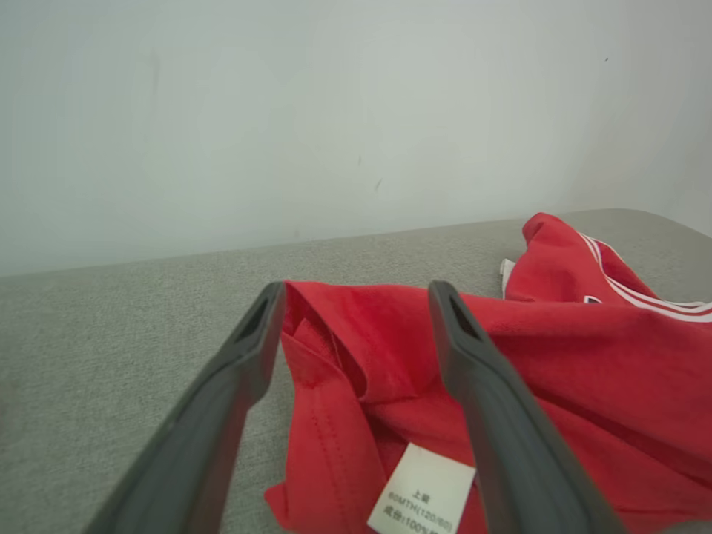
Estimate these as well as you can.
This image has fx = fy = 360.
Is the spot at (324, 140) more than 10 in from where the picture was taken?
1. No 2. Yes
2.
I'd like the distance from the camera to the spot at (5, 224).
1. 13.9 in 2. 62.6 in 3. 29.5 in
1.
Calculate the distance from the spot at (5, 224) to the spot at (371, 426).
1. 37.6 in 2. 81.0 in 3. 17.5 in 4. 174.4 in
3.
